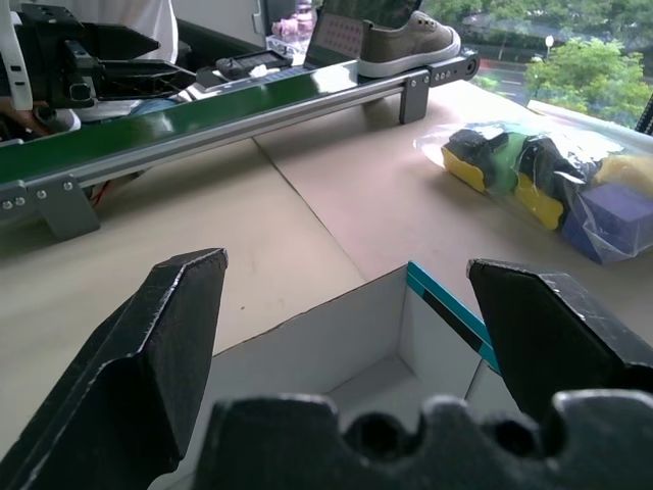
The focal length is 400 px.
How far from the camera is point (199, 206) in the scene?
0.43 metres

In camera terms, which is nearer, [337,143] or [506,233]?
[506,233]

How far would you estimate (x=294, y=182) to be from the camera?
468 mm

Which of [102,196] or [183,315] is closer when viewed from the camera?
[183,315]

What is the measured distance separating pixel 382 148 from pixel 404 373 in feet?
1.06

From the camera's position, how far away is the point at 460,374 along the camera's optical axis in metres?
0.23

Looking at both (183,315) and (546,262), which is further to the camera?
(546,262)

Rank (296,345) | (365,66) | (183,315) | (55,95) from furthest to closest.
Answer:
(365,66)
(55,95)
(296,345)
(183,315)

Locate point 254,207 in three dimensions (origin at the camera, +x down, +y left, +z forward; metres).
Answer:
(-0.043, 0.073, 0.431)

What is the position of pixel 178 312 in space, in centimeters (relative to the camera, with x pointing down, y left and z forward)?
(1.1, 2.5, 6.9)

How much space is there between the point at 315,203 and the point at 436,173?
0.15m

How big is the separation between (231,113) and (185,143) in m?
0.07

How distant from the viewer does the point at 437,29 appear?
1.684 ft

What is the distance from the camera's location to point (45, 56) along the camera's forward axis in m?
0.31

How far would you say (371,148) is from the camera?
0.52 m

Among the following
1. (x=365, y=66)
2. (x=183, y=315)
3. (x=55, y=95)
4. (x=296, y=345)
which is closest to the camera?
(x=183, y=315)

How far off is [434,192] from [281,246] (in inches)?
7.19

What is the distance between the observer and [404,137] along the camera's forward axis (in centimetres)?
54.6

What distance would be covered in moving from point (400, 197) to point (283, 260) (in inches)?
6.07

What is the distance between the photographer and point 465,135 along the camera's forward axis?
0.43 metres

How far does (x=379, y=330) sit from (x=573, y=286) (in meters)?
0.20

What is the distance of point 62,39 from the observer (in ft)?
1.02

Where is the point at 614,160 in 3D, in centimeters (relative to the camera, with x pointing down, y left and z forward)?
(-7.5, -25.0, 34.3)
